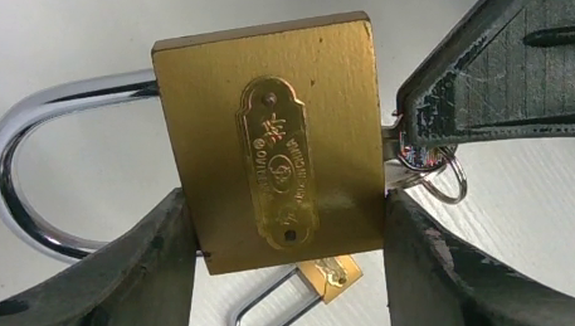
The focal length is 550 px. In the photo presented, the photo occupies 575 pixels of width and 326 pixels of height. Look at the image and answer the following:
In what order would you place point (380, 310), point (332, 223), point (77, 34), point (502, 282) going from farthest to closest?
point (380, 310)
point (77, 34)
point (332, 223)
point (502, 282)

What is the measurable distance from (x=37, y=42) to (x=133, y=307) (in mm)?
227

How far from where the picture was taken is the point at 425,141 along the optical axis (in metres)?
0.132

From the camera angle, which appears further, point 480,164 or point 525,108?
point 480,164

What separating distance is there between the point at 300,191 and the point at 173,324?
42 mm

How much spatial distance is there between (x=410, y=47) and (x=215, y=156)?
0.660 feet

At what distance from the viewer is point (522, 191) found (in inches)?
12.37

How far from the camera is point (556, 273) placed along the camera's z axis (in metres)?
0.320

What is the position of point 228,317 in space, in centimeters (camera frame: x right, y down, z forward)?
(-3.1, 8.2, 29.3)

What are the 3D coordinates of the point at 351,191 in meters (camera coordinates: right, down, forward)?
(0.016, 0.007, 0.136)

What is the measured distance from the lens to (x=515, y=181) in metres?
0.313

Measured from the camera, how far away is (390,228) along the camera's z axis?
0.136m

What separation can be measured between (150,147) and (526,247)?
22.1cm

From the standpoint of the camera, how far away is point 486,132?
0.428ft

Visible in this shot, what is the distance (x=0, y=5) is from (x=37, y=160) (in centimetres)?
7.9

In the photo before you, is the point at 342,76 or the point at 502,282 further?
the point at 342,76

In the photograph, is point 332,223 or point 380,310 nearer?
point 332,223

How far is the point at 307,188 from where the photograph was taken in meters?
0.135

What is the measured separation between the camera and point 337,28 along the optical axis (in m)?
0.120

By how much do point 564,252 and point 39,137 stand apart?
299mm

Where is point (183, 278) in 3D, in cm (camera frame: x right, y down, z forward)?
(-2.3, 2.6, 12.4)

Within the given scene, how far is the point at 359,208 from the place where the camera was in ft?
0.453

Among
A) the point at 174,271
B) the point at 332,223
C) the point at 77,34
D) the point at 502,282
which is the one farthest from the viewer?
the point at 77,34
